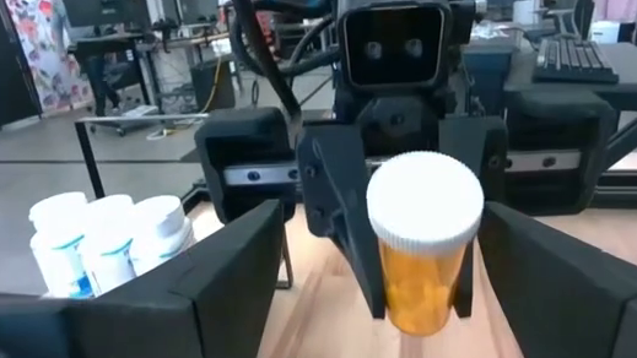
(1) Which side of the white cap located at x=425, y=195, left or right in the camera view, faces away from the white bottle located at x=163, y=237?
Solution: right
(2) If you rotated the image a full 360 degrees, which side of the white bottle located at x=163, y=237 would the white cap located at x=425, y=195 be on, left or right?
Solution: right
